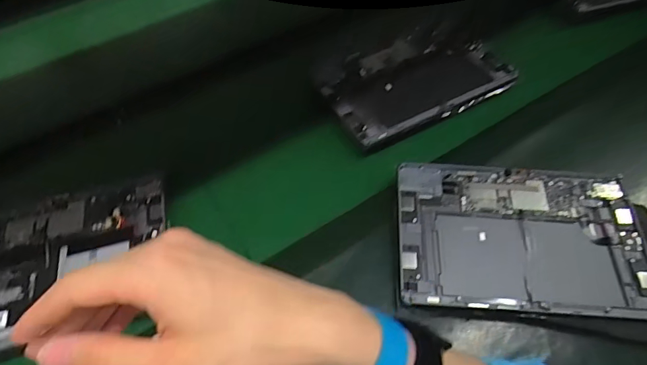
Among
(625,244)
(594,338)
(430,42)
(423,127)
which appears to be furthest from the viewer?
(430,42)

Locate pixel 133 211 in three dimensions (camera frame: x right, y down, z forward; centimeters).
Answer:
(-21.6, 3.3, 48.4)

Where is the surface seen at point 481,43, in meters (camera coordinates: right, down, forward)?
(0.242, -0.213, 0.649)

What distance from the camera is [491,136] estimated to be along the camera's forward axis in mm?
541

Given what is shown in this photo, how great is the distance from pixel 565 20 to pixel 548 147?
26.8 centimetres

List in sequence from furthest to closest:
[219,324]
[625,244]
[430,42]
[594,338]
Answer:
[430,42], [625,244], [594,338], [219,324]

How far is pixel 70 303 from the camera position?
20.9 centimetres

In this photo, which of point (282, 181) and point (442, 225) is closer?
point (442, 225)

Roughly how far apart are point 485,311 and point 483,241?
0.076 metres

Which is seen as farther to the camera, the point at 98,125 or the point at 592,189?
the point at 98,125

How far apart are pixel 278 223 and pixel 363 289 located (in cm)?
12.6

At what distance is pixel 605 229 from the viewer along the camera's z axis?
0.468 m

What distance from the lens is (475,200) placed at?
48.3 centimetres

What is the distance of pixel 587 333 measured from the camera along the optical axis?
407mm

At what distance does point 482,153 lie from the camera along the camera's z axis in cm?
51.9

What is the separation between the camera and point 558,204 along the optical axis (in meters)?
0.482

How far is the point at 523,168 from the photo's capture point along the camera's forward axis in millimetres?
508

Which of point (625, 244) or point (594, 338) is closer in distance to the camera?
point (594, 338)

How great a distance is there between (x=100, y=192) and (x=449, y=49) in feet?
1.712

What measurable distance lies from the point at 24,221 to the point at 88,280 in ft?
1.159

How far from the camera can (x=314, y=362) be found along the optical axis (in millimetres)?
214

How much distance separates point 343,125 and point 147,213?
261mm

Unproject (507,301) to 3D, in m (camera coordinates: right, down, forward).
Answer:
(0.179, 0.116, 0.414)
